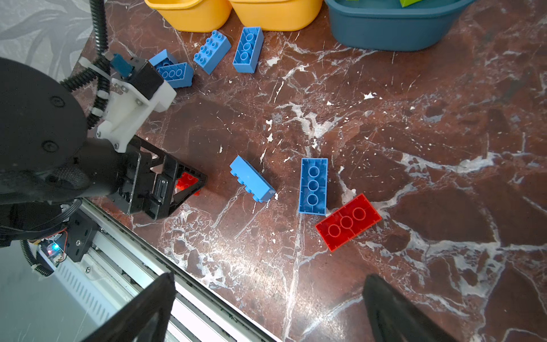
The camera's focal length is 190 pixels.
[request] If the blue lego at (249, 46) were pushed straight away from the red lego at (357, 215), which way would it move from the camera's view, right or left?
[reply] left
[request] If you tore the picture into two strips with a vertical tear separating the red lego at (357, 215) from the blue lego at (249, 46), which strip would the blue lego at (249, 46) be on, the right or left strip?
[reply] left
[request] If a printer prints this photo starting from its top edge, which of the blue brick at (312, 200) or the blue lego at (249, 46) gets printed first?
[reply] the blue lego
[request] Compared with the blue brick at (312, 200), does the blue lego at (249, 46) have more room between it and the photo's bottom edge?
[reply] yes
